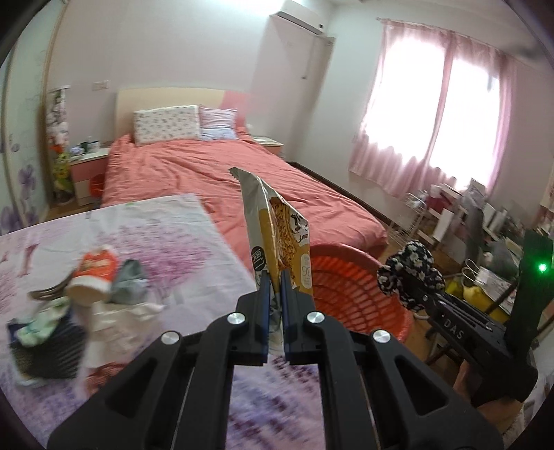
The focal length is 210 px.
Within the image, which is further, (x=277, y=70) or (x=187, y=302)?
(x=277, y=70)

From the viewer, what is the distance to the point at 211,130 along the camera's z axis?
1.939 m

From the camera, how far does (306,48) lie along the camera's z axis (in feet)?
7.182

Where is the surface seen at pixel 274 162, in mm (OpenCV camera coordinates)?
(-14, -518, 1692)

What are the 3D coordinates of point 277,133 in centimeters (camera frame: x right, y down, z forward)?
(2.4, -130.9, 282.1)

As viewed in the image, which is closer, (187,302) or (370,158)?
(187,302)

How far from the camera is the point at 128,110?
1.427m

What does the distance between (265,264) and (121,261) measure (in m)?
0.288

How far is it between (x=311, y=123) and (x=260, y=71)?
112.9 cm

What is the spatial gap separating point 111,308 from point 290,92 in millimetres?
3077

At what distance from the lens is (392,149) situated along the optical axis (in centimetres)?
201.7

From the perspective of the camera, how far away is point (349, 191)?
2.676 m

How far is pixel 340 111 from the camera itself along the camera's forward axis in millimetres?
2481

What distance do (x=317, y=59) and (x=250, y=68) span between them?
1157mm

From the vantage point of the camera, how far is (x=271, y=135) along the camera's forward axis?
2785 mm

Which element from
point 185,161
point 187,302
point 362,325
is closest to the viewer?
point 187,302

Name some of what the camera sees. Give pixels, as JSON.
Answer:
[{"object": "red-and-white paper cup", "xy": [92, 277]}, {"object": "yellow-and-white foil snack wrapper", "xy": [277, 228]}]

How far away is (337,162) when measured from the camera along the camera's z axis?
8.952ft
